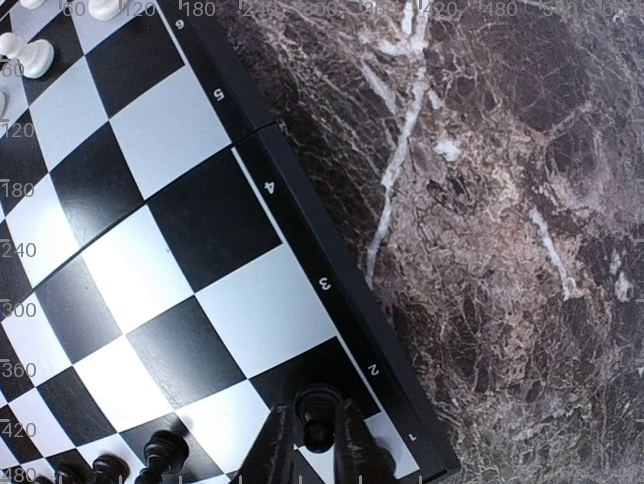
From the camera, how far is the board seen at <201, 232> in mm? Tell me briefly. Roughly 99 mm from the viewpoint.
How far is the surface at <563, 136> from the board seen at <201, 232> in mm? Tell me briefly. Looks like 139 mm.
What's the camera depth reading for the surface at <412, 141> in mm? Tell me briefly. That's 111 mm.
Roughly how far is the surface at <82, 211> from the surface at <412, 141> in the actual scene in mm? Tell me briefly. I get 115 mm.
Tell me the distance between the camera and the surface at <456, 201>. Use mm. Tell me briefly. 112 mm or so.
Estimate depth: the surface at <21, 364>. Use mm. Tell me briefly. 105 mm, roughly.
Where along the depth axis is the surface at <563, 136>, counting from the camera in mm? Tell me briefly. Around 108 mm.
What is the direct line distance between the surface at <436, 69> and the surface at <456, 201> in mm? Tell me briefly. The distance is about 49 mm.
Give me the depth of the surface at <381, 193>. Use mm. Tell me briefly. Depth: 113 mm.
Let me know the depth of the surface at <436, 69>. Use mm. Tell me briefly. Maybe 108 mm.
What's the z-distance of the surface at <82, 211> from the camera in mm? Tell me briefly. I'd say 99 mm.
